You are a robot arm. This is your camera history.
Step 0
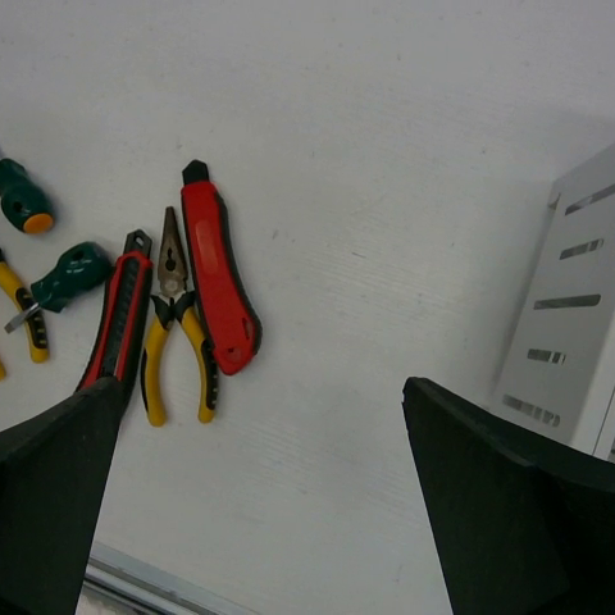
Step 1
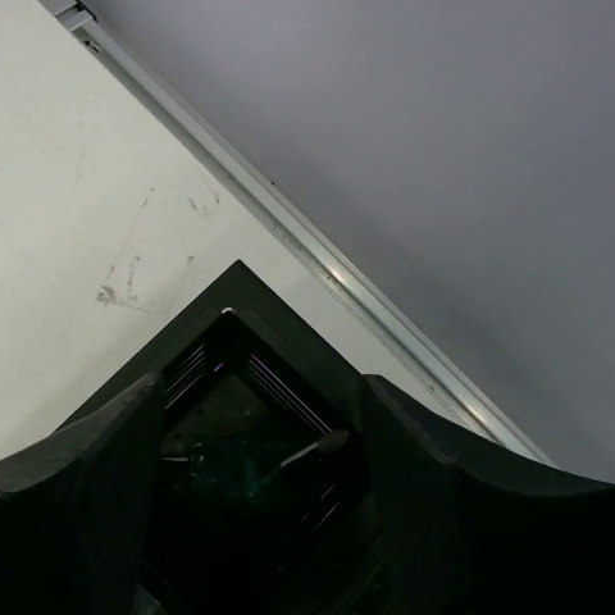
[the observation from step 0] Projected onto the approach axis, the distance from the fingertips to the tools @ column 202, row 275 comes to 176 millimetres.
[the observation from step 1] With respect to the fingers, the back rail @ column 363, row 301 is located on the right.
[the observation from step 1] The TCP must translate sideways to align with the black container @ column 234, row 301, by 9 millimetres left.
